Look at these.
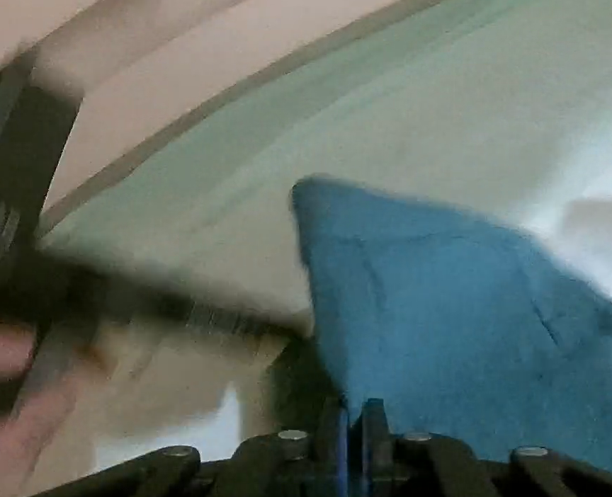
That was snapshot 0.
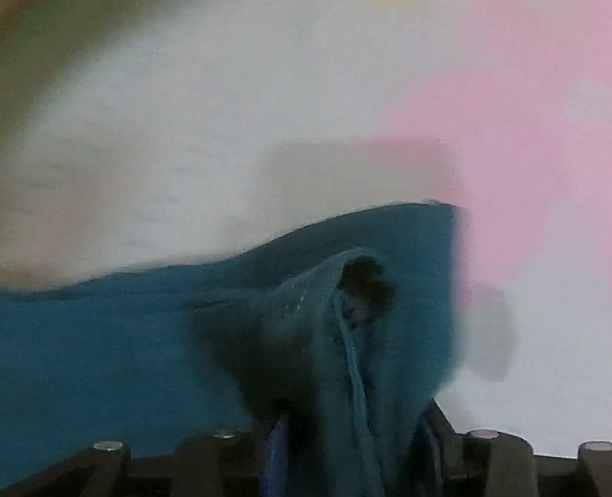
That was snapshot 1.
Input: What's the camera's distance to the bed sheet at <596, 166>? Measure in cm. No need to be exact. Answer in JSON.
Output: {"answer_cm": 21}
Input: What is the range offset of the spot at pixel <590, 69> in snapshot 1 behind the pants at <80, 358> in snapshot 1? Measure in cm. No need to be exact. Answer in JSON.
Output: {"answer_cm": 6}
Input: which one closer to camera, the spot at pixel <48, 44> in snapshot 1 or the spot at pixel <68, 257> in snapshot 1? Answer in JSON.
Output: {"answer": "spot at pixel <68, 257> in snapshot 1"}
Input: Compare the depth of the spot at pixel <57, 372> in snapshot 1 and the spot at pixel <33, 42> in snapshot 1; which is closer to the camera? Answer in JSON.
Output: {"answer": "spot at pixel <57, 372> in snapshot 1"}
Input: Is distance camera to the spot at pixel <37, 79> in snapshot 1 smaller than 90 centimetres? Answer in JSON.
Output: {"answer": true}
